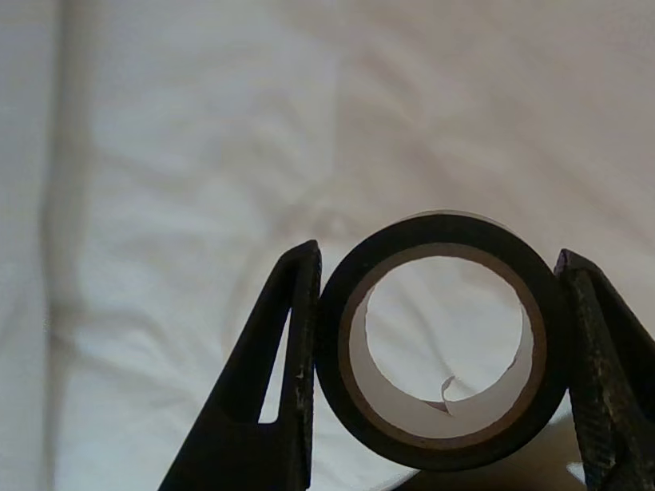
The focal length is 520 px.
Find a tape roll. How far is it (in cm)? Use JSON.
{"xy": [437, 436], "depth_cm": 11.8}
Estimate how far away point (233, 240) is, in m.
0.232
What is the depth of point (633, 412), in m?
0.083
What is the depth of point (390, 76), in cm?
20.4
